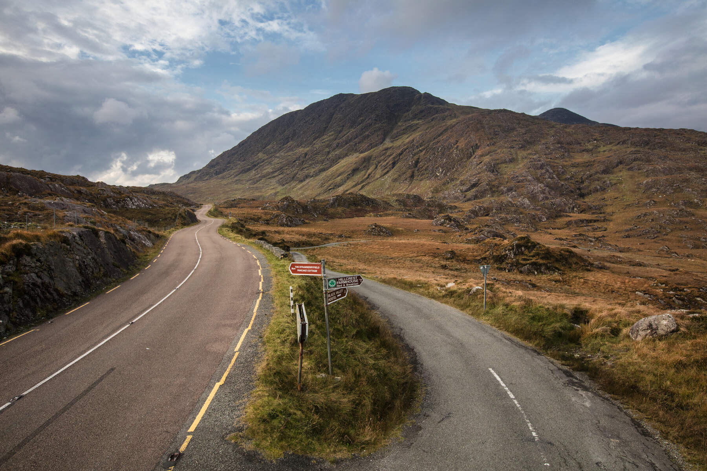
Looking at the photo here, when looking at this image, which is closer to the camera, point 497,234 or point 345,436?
point 345,436

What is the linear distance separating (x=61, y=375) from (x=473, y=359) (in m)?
13.7

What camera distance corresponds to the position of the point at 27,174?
48.2m

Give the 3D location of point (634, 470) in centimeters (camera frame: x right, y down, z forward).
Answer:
(622, 520, 637)

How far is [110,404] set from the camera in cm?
704

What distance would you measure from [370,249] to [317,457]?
5076 cm

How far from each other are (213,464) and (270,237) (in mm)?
49709

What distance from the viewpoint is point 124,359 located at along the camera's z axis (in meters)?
9.03

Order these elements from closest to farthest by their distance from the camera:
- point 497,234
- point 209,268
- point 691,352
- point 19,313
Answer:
1. point 691,352
2. point 19,313
3. point 209,268
4. point 497,234

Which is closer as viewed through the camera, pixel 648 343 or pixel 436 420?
pixel 436 420

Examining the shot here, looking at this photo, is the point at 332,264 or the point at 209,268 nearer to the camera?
the point at 209,268

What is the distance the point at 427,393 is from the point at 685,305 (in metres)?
31.7

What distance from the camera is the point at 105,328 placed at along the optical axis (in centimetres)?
1121

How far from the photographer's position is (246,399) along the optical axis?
733 cm

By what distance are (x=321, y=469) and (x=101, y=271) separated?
61.2 ft

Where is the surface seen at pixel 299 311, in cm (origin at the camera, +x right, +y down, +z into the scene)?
(-157, 223, 841)

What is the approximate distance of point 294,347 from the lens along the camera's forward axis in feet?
32.0

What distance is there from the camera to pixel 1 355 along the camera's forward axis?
8.95m

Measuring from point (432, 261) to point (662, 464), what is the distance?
3856cm

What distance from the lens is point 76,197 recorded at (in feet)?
175

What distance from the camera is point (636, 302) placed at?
828 inches

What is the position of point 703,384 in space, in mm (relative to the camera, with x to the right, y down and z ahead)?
(10326, 4400, 8484)

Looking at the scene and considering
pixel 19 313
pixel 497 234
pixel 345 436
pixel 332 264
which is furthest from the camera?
pixel 497 234
